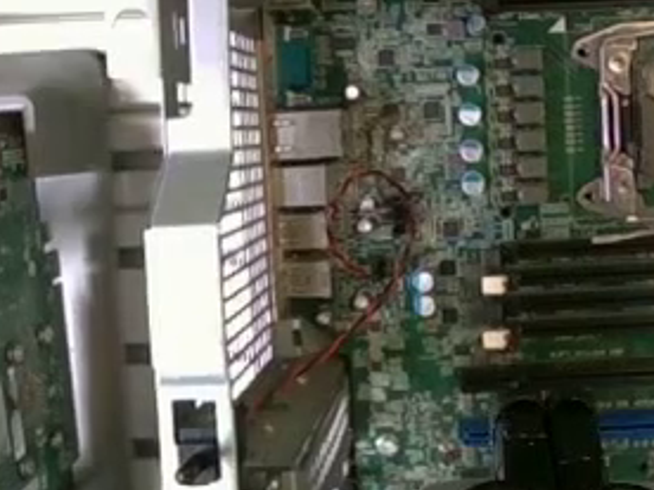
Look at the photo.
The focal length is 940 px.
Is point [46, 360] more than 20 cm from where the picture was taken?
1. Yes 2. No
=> 1
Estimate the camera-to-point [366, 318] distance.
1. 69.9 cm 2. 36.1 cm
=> 2
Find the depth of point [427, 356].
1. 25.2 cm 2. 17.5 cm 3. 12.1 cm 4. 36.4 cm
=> 4
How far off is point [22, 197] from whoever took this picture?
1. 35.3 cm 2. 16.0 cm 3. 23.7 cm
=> 1
